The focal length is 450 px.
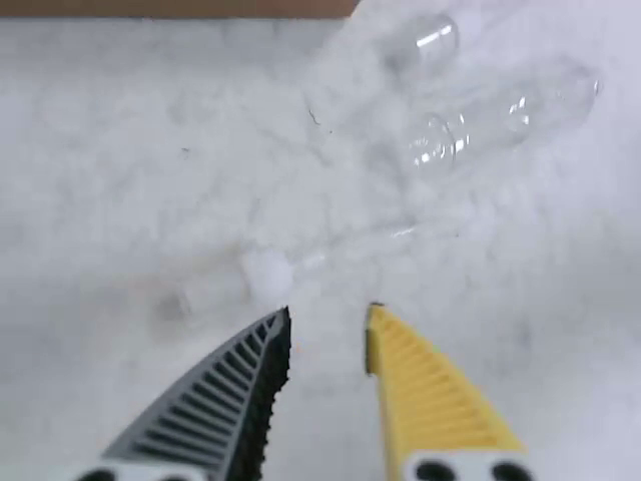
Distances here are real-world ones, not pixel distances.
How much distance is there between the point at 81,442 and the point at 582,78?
1.070ft

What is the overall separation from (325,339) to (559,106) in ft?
0.66

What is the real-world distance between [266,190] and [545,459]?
7.45 inches

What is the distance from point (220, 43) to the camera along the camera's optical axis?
214 mm

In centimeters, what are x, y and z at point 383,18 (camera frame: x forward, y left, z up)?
(24.5, -3.3, 12.1)

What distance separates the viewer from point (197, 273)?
0.19 metres

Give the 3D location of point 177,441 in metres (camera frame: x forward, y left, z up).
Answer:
(0.082, 0.026, -0.036)

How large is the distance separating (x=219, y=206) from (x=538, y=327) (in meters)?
0.17

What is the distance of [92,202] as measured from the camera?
18.2cm

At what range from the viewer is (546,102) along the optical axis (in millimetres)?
269

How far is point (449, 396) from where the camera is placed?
93 mm

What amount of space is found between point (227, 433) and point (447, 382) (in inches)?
1.83

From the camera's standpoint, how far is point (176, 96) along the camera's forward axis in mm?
202

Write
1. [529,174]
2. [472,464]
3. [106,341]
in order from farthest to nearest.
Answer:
[529,174] > [106,341] > [472,464]

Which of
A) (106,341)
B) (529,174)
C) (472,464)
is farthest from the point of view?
(529,174)

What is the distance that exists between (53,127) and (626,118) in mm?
321

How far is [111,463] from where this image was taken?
7.5cm

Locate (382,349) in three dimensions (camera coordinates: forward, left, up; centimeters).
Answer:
(11.1, -1.5, -2.6)

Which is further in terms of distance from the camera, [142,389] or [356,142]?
[356,142]

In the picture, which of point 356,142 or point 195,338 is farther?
point 356,142

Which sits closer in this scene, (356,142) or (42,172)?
(42,172)

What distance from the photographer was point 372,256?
8.50 inches

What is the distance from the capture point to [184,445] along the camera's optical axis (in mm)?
81
